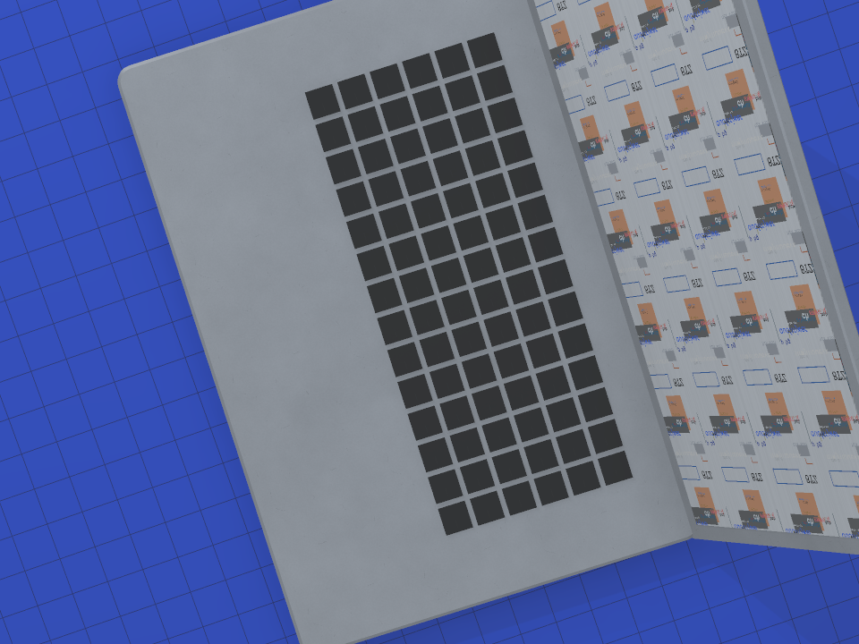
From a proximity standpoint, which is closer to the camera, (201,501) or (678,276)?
(678,276)

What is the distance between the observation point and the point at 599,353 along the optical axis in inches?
47.69

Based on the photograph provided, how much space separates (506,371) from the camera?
1.211m

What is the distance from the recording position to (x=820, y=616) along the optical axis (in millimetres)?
1235

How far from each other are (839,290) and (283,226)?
34.0cm

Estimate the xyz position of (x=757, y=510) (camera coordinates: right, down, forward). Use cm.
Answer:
(17.5, 10.0, 114.1)

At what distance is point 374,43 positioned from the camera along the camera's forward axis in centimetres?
119.8

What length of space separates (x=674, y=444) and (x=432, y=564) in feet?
0.504

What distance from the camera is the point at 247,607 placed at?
1.235 meters

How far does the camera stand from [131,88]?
47.27 inches

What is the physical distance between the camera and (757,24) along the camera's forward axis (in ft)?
3.286

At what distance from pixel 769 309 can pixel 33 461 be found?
0.437 metres

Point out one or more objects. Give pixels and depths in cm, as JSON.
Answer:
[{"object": "laptop", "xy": [505, 292], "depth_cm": 120.9}]

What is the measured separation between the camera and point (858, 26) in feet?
3.966

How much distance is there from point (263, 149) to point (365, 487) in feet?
0.655

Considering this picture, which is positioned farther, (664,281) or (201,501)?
(201,501)

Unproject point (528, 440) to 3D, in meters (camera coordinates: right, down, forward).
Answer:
(0.056, 0.067, 1.214)
